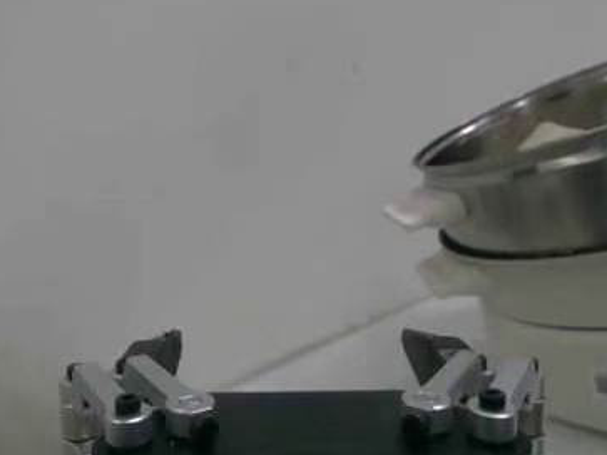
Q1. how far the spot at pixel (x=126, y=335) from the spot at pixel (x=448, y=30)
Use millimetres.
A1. 580 mm

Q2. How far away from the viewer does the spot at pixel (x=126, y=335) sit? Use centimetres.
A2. 71.7 cm

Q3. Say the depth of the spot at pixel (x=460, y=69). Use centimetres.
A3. 72.7 cm

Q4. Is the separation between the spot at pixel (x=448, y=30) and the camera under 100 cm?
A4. Yep

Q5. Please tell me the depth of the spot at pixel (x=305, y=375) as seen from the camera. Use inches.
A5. 26.9 in

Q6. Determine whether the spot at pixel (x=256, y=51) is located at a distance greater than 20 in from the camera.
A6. Yep

